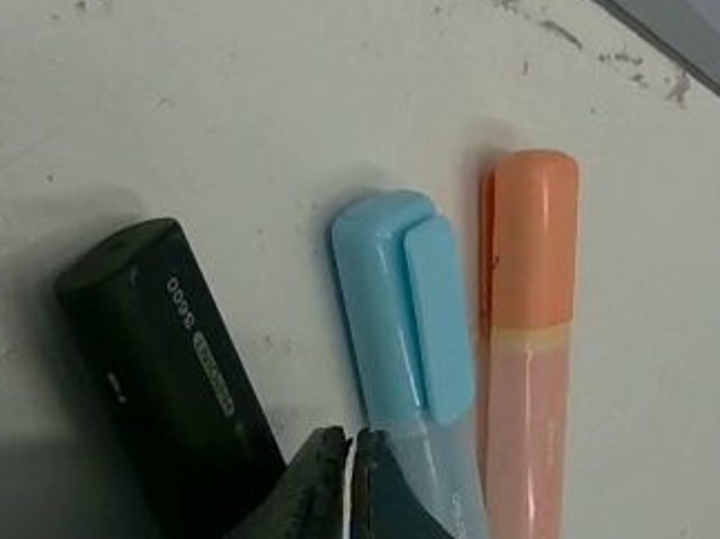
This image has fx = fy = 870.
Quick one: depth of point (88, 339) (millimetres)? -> 119 millimetres
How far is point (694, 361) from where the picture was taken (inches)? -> 12.6 inches
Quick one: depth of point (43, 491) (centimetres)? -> 12.3 centimetres
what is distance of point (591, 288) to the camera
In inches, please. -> 9.8 inches
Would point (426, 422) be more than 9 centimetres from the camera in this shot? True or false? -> True
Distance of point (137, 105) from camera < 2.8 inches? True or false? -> False
